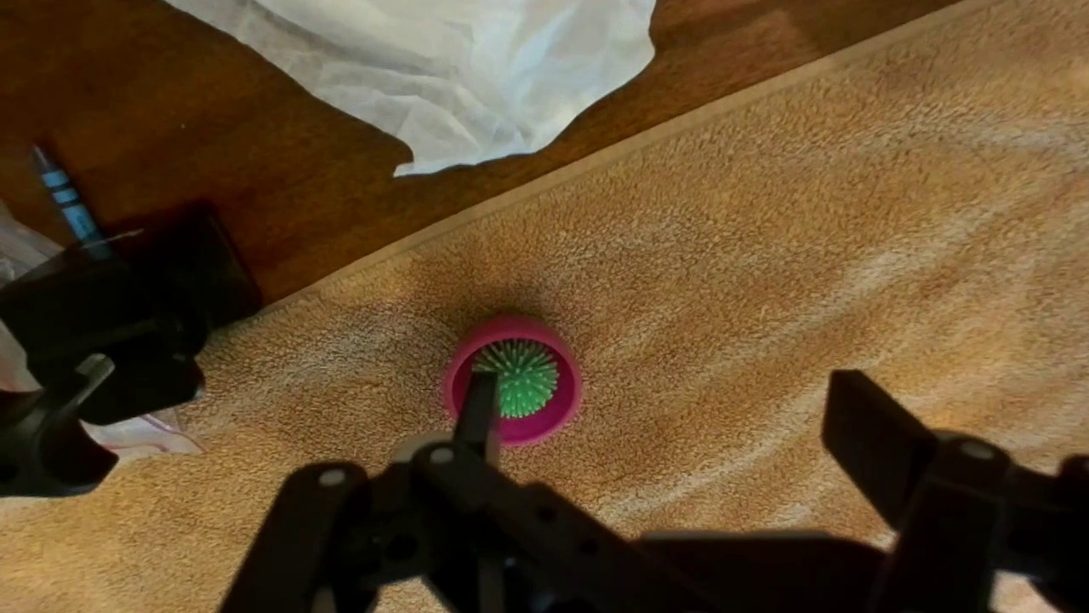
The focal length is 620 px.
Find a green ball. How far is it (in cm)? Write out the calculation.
Pixel: (520, 360)
Edges: (499, 341), (541, 409)
Size in the image = √((541 − 499)² + (409 − 341)²) = 80 px
Physical size ≈ 3.5 cm
Distance = focal length × physical size ÷ size in the image = 620 × 3.5 ÷ 80 = 27.1 cm
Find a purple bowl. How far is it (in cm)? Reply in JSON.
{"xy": [523, 431], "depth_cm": 28.0}
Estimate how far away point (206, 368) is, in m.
0.286
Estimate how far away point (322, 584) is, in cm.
8.5
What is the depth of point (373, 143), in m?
0.255
